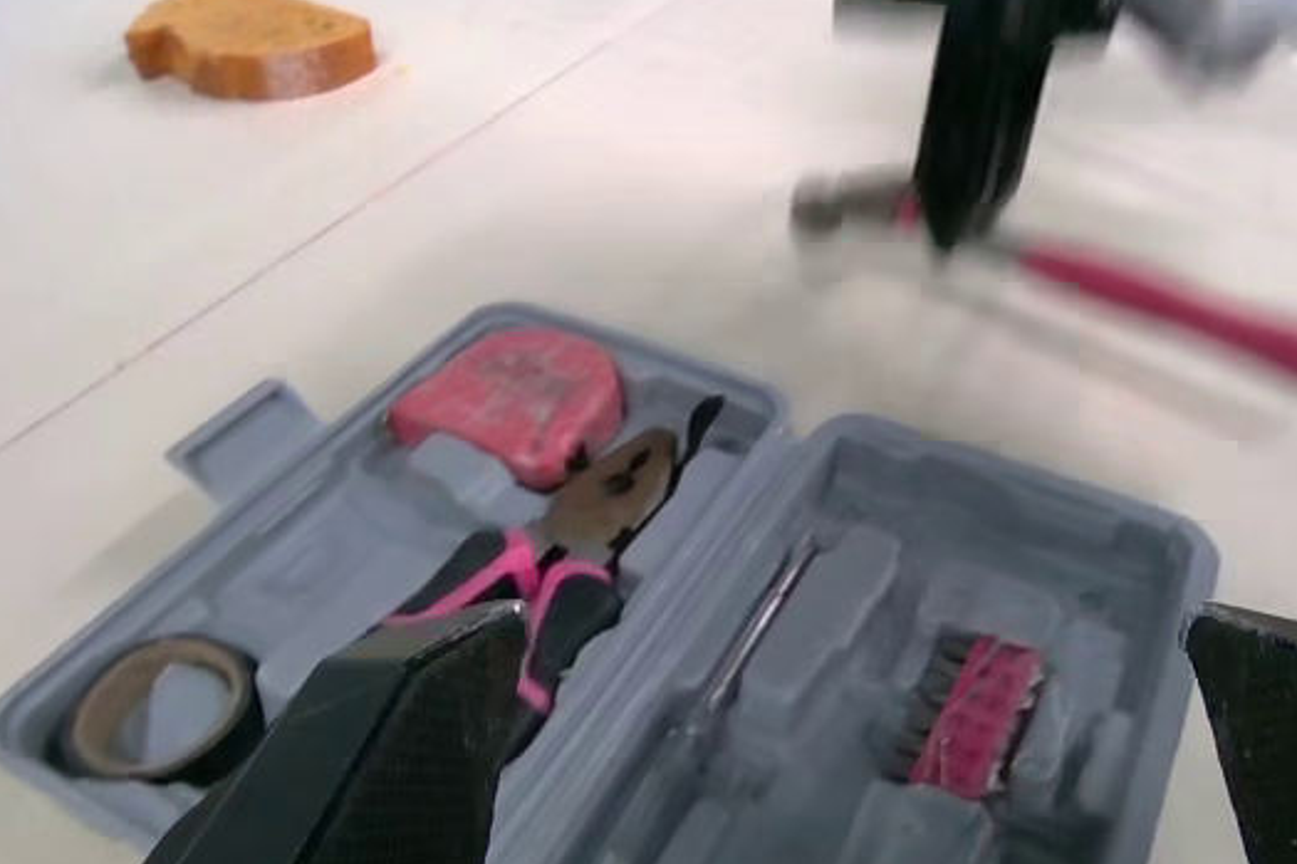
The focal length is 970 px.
Is the tape roll at column 172, row 714 small enough across to fit a 0.09 meters opening?
Answer: Yep.
